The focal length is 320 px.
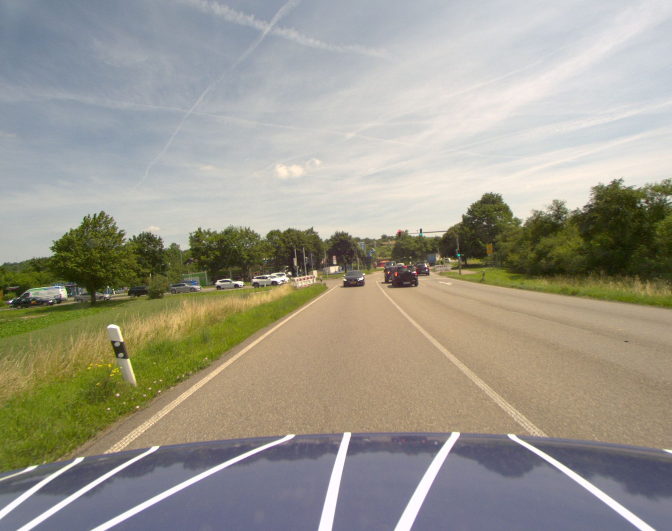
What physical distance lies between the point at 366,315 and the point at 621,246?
84.9 feet

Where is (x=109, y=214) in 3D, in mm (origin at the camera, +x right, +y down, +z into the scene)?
(-28045, -6248, 40992)

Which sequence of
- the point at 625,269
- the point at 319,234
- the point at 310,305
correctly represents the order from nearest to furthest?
the point at 310,305 < the point at 625,269 < the point at 319,234

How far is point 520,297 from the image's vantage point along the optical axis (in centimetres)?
1443

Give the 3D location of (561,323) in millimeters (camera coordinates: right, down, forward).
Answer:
(5943, 1535, 8165)

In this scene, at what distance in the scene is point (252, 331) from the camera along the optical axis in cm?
908

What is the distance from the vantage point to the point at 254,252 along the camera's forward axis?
2533 inches

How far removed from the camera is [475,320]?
30.4 ft

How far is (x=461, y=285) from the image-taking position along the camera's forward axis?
75.0 ft

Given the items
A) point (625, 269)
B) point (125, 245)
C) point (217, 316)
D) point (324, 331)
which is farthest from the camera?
point (125, 245)

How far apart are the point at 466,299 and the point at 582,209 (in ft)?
54.3

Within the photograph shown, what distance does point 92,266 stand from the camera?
39.5 m

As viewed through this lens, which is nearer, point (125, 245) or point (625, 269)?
point (625, 269)

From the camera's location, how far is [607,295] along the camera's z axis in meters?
12.3

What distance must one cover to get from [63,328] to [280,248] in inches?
2059

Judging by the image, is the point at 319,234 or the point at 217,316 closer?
the point at 217,316

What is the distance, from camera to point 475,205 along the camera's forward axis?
6324cm

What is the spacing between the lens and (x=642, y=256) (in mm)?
21371

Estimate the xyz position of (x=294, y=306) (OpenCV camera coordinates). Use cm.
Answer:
(-181, 183, 1410)

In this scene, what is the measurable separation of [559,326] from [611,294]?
6.60 metres

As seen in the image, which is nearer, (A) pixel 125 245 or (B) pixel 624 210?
(B) pixel 624 210

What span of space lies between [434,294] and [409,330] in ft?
34.0

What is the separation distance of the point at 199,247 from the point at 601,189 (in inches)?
2426
